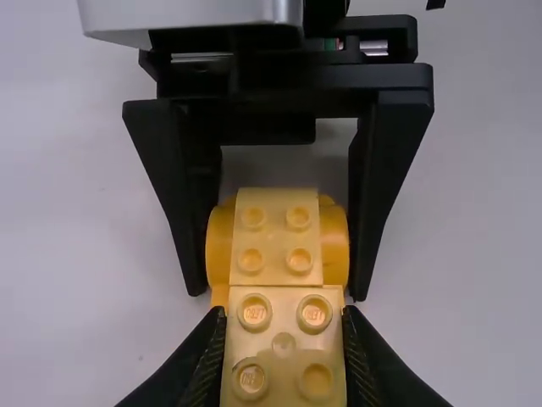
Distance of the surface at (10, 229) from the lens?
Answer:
~16.7 centimeters.
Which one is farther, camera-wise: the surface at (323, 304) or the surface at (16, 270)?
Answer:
The surface at (16, 270).
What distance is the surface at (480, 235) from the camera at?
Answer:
~16.1 centimeters.
